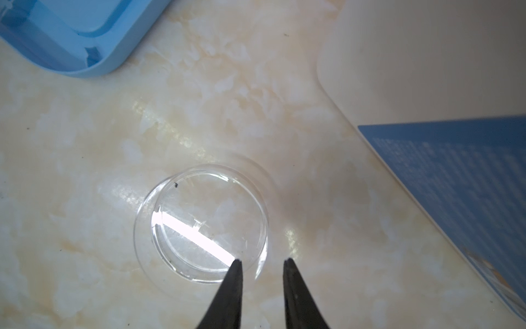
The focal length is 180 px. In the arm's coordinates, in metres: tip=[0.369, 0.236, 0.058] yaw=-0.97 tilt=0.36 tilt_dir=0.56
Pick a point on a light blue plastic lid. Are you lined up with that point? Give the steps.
Light blue plastic lid: at (77, 38)
Spot straight below the gripper: (258, 228)
Offset right in the picture ≈ -0.118 m
Offset up in the picture ≈ 0.125 m
Picture right, in the arm's axes = (cos(yaw), sin(yaw)) = (cos(-0.97), sin(-0.97)) = (0.565, -0.825)
Picture up, in the arm's axes = (-sin(yaw), cos(yaw)) = (0.825, 0.565)
Move = offset right × picture right + offset up × picture up = -0.118 × (0.565, -0.825) + 0.125 × (0.825, 0.565) = (0.036, 0.168) m
Goal = tip + move = (0.369, 0.236) + (0.036, 0.168) = (0.405, 0.404) m
Length of the move = √(0.036² + 0.168²) = 0.172 m
Lined up (within 0.02 m)? 0.172 ≥ 0.02, so no
